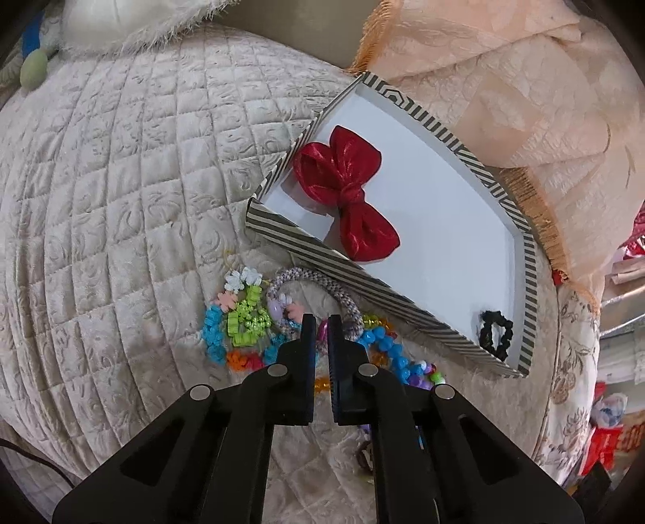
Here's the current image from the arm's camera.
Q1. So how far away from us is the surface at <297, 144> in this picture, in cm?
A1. The surface at <297, 144> sits about 15.1 cm away.

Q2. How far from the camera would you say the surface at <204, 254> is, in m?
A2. 0.142 m from the camera.

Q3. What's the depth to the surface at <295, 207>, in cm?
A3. 17.1 cm or so.

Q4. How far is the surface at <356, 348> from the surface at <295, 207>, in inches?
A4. I'd say 4.4 in.

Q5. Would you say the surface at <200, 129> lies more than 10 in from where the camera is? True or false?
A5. false

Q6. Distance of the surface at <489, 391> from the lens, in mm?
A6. 204 mm or so.

